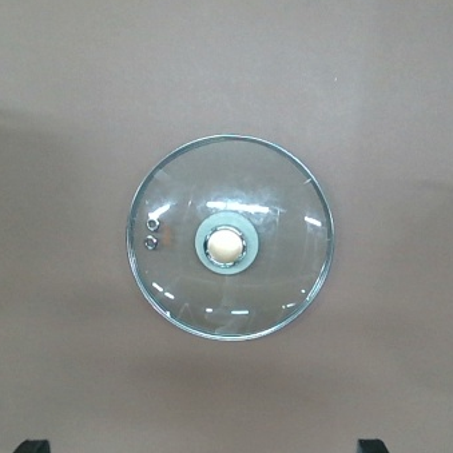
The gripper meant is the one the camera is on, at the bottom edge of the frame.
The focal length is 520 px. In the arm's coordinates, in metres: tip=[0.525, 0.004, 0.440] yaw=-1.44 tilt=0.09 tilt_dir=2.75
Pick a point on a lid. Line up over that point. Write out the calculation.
Lid: pixel (230, 253)
Spot straight below the gripper: (245, 250)
Error right in the picture: about -0.015 m
Error up in the picture: about 0.000 m
Picture right, in the arm's axes = (cos(yaw), sin(yaw)) = (cos(-1.44), sin(-1.44)) = (0.130, -0.991)
Picture up, in the arm's axes = (-sin(yaw), cos(yaw)) = (0.991, 0.130)
Move = error right * picture right + error up * picture up = -0.015 * (0.130, -0.991) + 0.000 * (0.991, 0.130) = (-0.002, 0.015) m
Target = tip + move = (0.525, 0.004) + (-0.002, 0.015) = (0.523, 0.019) m
Distance to move = sqrt((-0.002)^2 + 0.015^2) = 0.015 m
Lined up before moving (within 0.02 m)? 0.015 < 0.02, so yes
